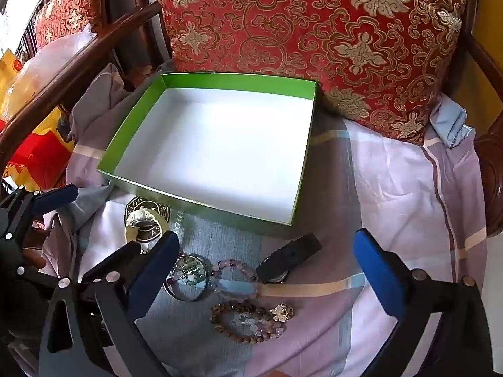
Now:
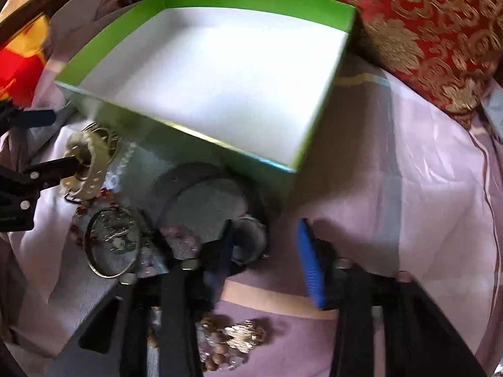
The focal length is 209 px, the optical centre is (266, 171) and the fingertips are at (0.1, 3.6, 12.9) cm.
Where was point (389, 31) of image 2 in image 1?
[343, 96]
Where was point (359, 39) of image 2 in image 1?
[323, 102]
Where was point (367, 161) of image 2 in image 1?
[335, 199]
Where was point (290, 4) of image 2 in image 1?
[268, 84]
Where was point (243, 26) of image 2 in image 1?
[233, 102]
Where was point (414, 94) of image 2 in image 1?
[369, 134]
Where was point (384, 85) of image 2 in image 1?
[344, 137]
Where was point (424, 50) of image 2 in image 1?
[371, 105]
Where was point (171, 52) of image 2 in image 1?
[181, 129]
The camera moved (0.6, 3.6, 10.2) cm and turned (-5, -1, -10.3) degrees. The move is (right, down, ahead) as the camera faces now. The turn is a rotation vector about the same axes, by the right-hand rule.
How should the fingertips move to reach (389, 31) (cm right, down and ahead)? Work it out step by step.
Match in image 1: (343, 96)
Lens distortion: too large to triangulate
Depth ≈ 14.4 cm
Right of the camera ≈ 12.1 cm
Down from the camera ≈ -13.8 cm
From the fingertips = (right, down, depth) - fingertips = (12.1, -13.8, 14.4) - (0.1, 3.6, 12.9) = (12.0, -17.4, 1.5) cm
Between the fingers? no
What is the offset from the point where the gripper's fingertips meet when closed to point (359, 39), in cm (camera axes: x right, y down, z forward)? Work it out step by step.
Match in image 1: (323, 102)
Lens distortion: too large to triangulate
Depth ≈ 17.8 cm
Right of the camera ≈ 10.2 cm
Down from the camera ≈ -14.4 cm
From the fingertips = (right, down, depth) - fingertips = (10.2, -14.4, 17.8) - (0.1, 3.6, 12.9) = (10.1, -18.0, 4.9) cm
Between the fingers? no
